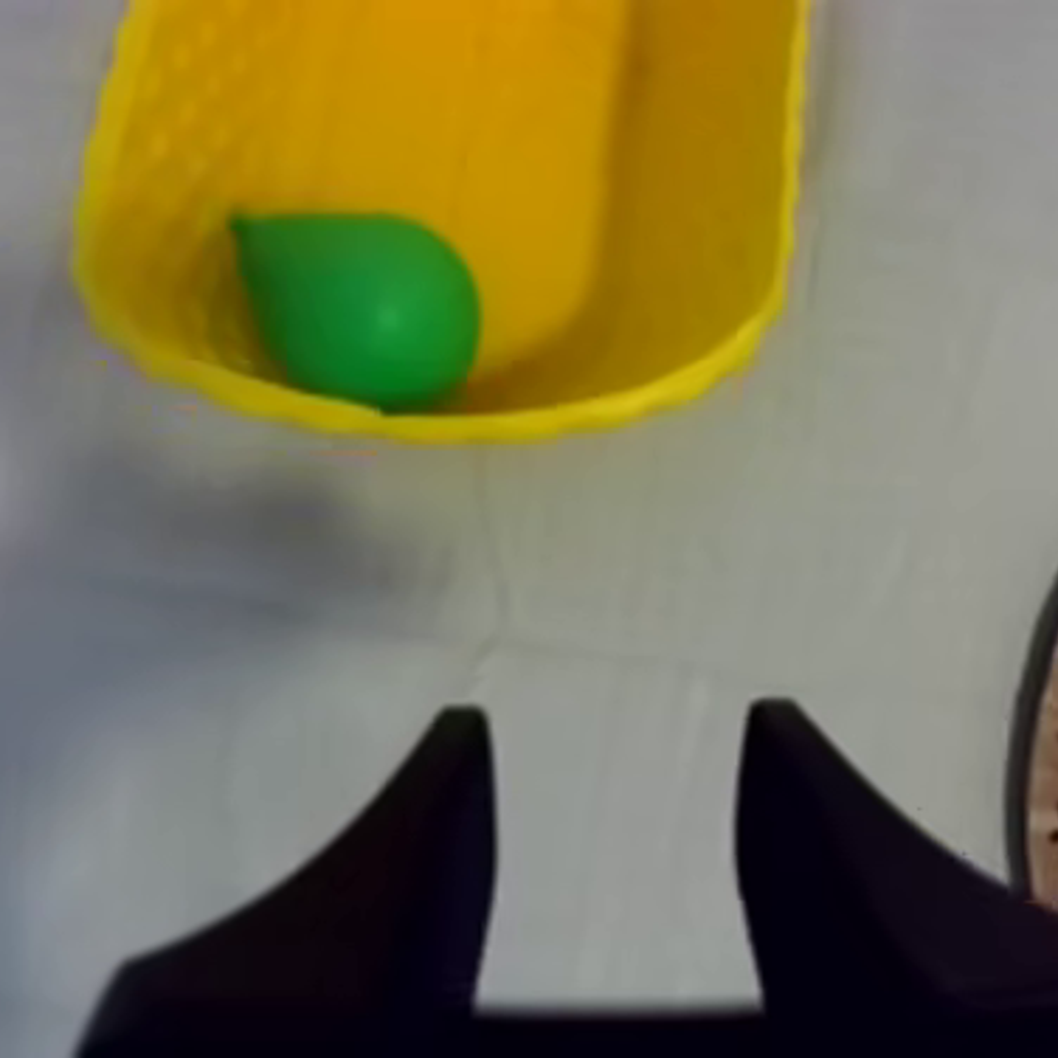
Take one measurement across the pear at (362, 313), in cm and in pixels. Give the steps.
Actual size ≈ 7.4 cm
Edges: (254, 313), (476, 313)
Size in pixels = 476 - 254 = 222 px
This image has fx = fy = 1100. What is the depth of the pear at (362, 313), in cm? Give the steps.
Depth = focal length · actual size / size in pixels = 1100 · 7.4 / 222 = 36.7 cm
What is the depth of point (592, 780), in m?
0.379
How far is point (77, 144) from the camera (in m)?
0.362
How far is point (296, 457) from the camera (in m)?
0.371
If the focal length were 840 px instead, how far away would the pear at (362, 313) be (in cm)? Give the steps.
Depth = focal length · actual size / size in pixels = 840 · 7.4 / 222 = 28.0 cm
